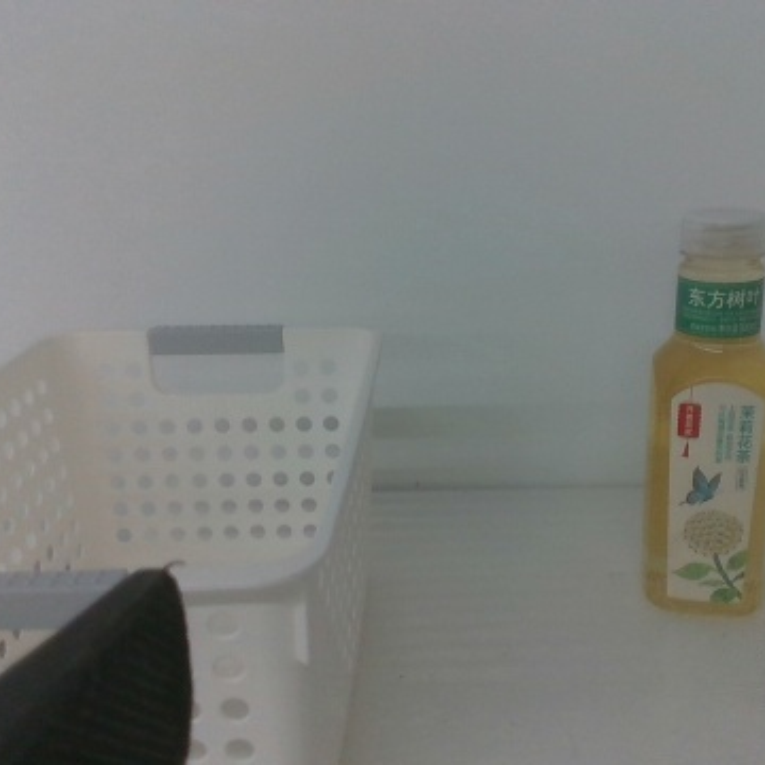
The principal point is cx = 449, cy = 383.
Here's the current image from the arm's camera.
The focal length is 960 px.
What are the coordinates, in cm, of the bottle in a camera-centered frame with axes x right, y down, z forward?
(12.9, -0.5, 46.8)

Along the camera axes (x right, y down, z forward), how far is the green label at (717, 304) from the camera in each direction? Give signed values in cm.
(12.8, -3.7, 46.5)

